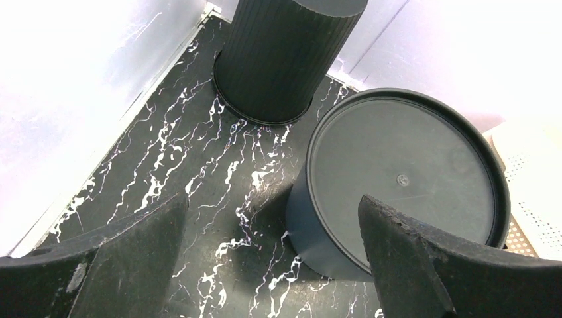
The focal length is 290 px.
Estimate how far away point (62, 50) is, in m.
0.329
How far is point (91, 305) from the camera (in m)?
0.072
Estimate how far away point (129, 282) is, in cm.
9.1
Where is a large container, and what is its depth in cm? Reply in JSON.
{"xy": [289, 33], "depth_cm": 42.0}
